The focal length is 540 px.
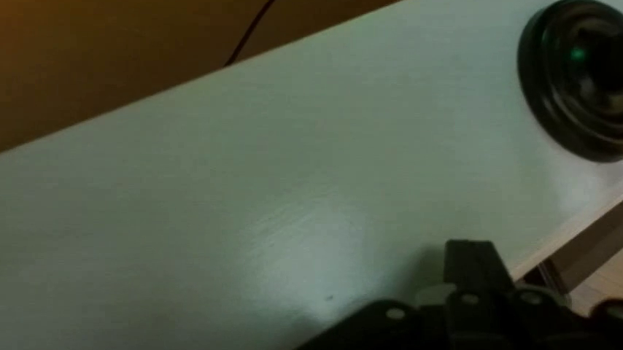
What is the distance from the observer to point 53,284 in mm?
151

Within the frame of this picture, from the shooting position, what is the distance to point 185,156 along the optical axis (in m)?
0.172

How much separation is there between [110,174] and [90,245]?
22 millimetres

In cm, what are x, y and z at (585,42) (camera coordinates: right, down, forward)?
(10.9, -5.3, 20.5)

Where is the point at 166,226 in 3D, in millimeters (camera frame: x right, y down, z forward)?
(-41, 15, 162)

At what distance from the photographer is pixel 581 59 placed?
0.202 meters

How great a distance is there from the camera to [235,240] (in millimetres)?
162

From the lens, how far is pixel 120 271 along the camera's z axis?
0.506 feet

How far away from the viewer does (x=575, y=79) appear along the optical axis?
0.199 metres

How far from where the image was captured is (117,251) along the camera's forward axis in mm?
157

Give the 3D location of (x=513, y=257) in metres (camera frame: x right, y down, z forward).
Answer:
(0.069, 0.028, 0.175)

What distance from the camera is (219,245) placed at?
0.528 feet

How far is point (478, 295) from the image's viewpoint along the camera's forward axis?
0.123 metres
